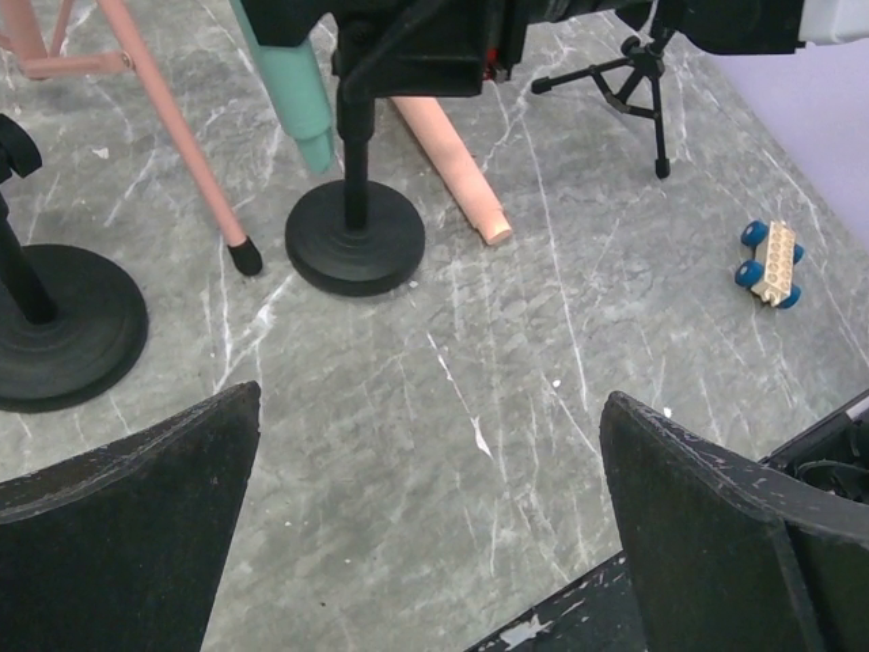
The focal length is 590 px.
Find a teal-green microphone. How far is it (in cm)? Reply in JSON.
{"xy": [284, 67], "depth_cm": 31.3}
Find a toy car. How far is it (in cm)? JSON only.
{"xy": [765, 272], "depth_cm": 59.6}
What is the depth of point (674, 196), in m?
0.650
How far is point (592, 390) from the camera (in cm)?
49.1
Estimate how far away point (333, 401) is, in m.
0.415
